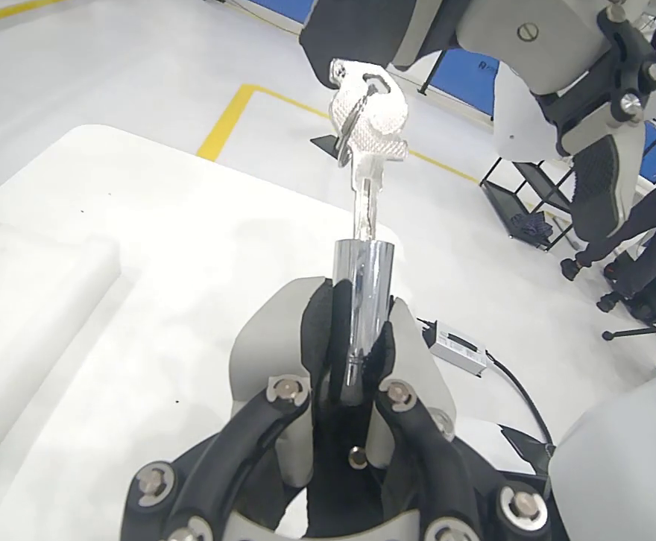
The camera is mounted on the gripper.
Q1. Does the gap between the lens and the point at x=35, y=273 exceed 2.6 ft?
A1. No.

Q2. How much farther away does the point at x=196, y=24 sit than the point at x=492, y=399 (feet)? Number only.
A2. 6.5

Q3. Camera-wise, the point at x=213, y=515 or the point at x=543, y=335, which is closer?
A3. point at x=213, y=515

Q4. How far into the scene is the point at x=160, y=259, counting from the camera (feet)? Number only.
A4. 1.5

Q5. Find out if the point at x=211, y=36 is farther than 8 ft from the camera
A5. Yes.

